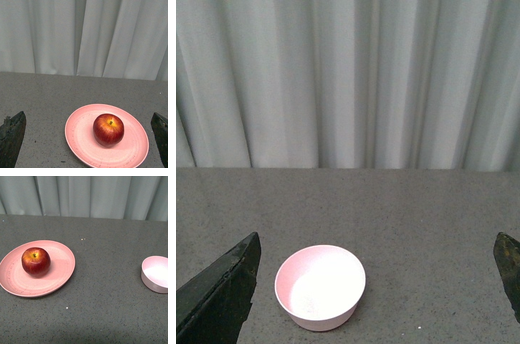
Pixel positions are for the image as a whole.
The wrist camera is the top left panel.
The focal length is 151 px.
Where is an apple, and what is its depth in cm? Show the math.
Pixel: (108, 129)
Edge pixels: (108, 113), (108, 147)
Size in the image = 147 − 113 = 34 px
True size ≈ 8.5 cm
Depth = focal length × true size ÷ size in the image = 151 × 8.5 ÷ 34 = 37.8 cm
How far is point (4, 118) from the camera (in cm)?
47.2
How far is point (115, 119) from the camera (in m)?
0.386
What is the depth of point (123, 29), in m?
0.595
